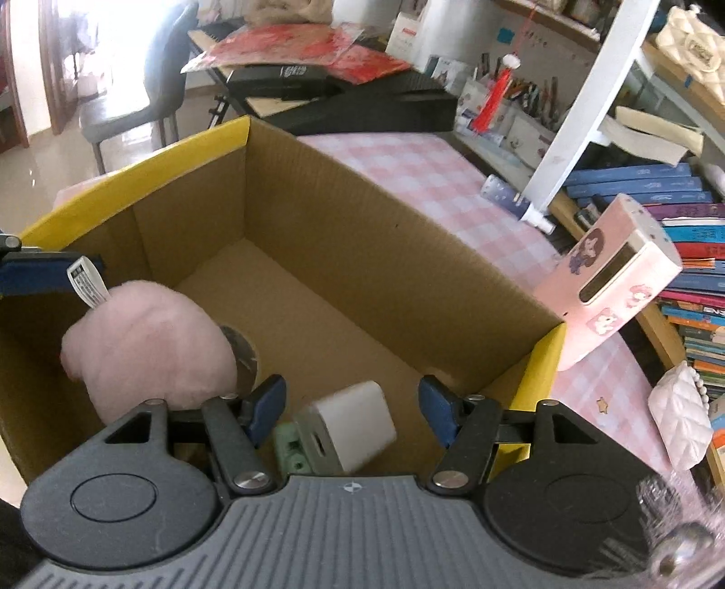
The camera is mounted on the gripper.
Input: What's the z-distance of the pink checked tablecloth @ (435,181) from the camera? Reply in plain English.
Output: Depth: 41.9 centimeters.
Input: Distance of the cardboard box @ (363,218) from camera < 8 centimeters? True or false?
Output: False.
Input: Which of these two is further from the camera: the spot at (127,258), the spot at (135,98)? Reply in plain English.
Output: The spot at (135,98), I'd say.
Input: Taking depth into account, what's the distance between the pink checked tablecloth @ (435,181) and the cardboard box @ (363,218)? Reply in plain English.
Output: About 27.4 centimeters.
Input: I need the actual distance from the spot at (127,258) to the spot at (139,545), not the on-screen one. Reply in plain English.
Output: It's about 19.3 centimeters.
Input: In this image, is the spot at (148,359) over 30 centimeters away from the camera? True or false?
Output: False.
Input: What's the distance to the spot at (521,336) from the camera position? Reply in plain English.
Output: About 16.6 centimeters from the camera.
